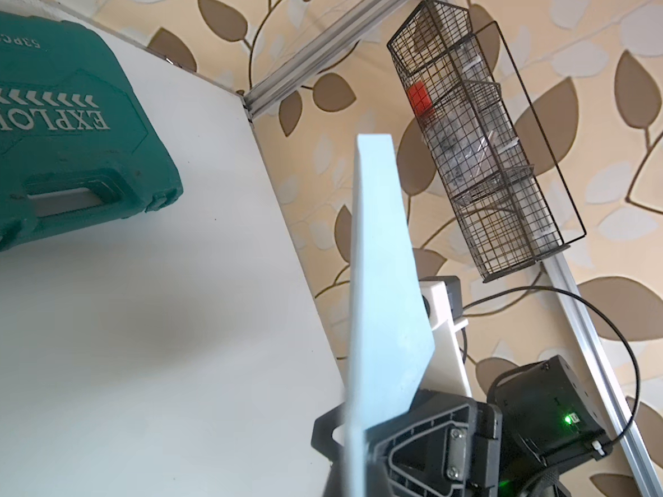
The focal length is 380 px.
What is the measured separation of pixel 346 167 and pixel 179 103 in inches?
12.27

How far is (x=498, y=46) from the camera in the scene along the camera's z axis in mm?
621

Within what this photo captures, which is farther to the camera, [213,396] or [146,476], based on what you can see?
[213,396]

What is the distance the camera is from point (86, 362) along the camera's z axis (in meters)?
0.351

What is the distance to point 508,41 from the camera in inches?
24.32

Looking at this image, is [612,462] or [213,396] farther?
[612,462]

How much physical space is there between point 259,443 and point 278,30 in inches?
24.98

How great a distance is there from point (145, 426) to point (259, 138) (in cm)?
62.4

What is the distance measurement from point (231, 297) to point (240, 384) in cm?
11.3

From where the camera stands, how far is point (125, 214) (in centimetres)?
41.5

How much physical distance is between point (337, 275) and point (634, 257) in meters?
0.507

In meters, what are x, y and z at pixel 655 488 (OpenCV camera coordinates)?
(0.490, 0.339, 0.511)

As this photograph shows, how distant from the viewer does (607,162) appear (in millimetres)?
553

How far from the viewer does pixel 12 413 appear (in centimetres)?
29.6

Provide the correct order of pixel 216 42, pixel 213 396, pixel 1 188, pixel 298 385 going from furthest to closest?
pixel 216 42
pixel 298 385
pixel 213 396
pixel 1 188

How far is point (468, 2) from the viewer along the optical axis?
647 mm

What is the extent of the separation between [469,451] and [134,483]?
29.7 centimetres

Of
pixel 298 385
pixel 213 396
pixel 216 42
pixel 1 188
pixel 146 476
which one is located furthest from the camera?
pixel 216 42

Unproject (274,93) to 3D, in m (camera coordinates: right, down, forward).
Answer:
(-0.113, -0.298, 0.806)

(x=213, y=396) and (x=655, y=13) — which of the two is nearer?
(x=213, y=396)

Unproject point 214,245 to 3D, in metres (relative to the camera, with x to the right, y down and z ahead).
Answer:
(-0.163, -0.002, 0.549)

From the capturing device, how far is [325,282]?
78.5cm

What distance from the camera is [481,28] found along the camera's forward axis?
2.057 feet
